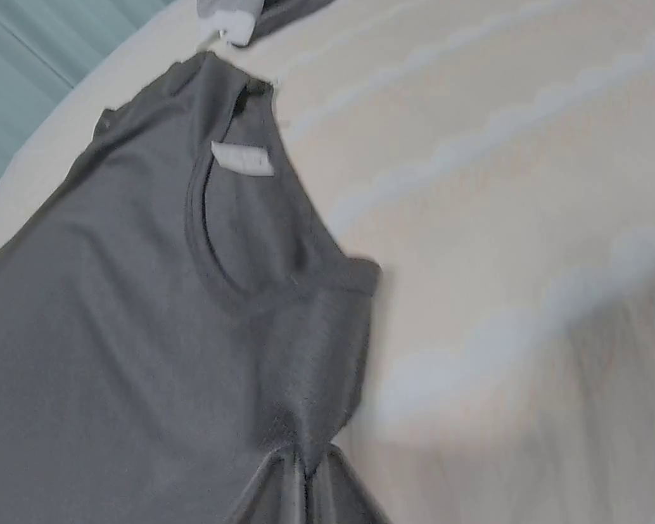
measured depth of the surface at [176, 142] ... 24.0 centimetres
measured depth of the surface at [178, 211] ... 18.7 centimetres
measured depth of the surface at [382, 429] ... 9.7 centimetres
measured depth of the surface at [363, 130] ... 16.4 centimetres
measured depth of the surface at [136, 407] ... 13.6 centimetres
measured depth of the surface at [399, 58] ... 18.4 centimetres
